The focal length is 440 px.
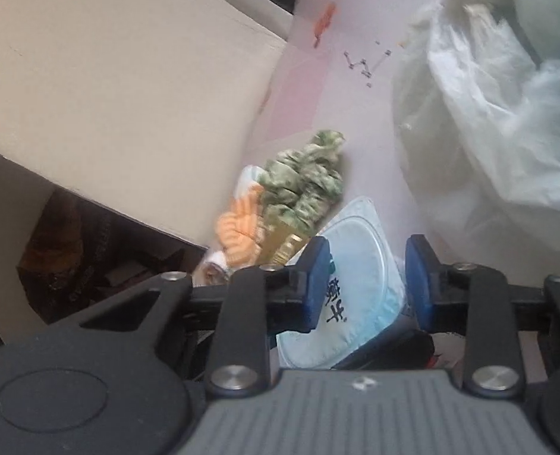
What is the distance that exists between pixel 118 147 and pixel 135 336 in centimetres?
42.6

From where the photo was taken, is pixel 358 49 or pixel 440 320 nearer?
pixel 440 320

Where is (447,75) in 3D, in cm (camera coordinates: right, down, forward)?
(6.0, -5.4, 14.6)

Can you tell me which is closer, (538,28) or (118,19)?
(538,28)

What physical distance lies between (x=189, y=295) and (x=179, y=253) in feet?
2.153

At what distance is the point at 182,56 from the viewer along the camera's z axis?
48.9 cm

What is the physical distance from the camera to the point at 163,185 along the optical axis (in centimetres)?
49.0

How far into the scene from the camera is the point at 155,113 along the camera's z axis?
0.478 metres

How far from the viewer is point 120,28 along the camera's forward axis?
1.465 ft

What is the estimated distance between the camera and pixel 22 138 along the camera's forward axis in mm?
400

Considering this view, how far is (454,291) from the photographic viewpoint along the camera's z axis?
0.095 meters

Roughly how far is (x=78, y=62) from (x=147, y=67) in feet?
0.272

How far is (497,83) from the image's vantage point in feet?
0.436

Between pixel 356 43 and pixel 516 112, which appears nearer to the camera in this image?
pixel 516 112

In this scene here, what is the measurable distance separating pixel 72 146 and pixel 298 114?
0.807 feet

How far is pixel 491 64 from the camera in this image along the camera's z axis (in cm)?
13.3

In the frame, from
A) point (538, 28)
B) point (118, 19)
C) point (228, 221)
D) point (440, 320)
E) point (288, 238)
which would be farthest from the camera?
point (118, 19)

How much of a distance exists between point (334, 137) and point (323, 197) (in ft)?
0.157

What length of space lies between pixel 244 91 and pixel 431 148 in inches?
15.14

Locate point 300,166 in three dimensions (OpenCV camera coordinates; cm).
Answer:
(1.5, -4.5, 33.1)

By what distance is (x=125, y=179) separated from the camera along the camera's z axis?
0.466 meters

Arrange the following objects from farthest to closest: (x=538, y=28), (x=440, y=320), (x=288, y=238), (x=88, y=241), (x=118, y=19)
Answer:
1. (x=88, y=241)
2. (x=118, y=19)
3. (x=288, y=238)
4. (x=538, y=28)
5. (x=440, y=320)

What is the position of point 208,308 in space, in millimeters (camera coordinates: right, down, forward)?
(-16, 18, 94)
